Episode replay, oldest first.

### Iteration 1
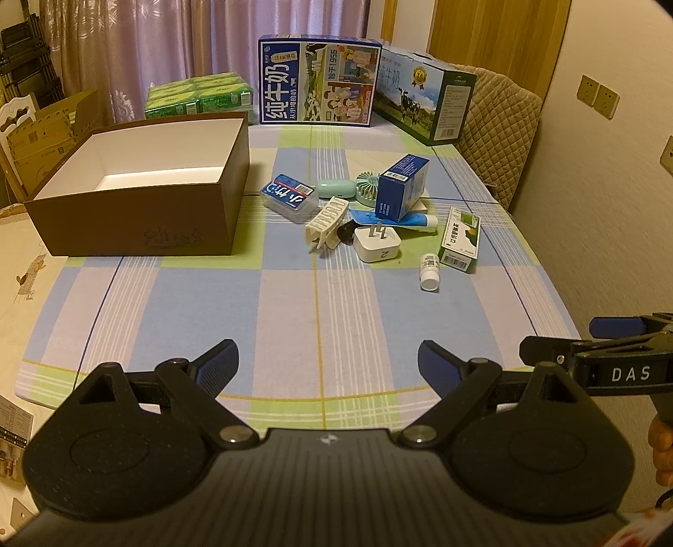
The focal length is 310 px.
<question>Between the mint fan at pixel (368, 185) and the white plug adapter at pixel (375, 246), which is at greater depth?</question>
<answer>The mint fan.</answer>
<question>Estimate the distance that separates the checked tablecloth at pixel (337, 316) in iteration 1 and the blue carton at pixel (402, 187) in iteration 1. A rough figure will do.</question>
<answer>0.19 metres.</answer>
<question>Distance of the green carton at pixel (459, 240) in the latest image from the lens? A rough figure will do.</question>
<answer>0.44 metres.</answer>

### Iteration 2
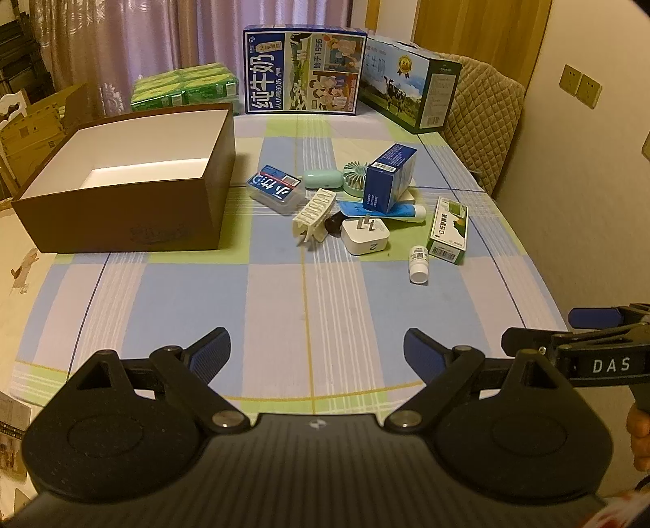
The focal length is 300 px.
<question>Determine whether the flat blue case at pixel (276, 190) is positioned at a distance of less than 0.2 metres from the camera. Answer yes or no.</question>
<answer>No.</answer>

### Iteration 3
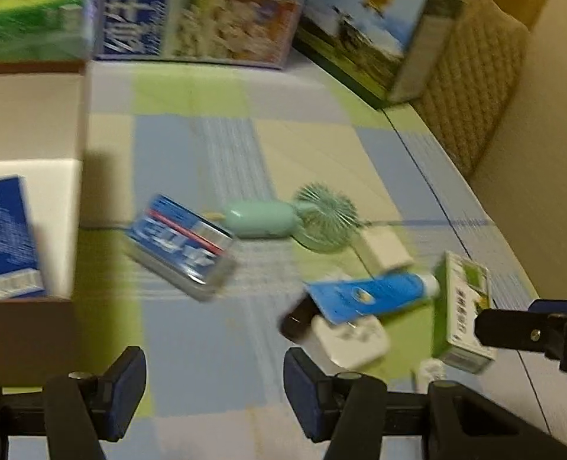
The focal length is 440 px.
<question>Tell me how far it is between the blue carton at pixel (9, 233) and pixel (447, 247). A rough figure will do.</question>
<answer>0.45 metres.</answer>
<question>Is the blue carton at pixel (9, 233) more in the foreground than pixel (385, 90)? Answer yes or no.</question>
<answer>Yes.</answer>
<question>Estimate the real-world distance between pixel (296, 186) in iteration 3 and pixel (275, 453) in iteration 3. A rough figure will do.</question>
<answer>0.29 metres.</answer>
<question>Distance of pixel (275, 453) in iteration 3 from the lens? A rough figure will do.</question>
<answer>0.29 metres.</answer>
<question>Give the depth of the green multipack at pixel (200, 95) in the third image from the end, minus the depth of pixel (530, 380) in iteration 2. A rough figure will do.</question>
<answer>0.55 metres.</answer>
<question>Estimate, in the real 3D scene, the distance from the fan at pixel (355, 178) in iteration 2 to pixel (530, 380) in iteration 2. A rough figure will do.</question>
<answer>0.45 metres.</answer>
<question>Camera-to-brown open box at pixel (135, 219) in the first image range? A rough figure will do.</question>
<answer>0.36 metres.</answer>
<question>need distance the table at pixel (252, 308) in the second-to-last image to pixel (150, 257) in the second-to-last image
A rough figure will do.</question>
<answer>0.17 metres.</answer>
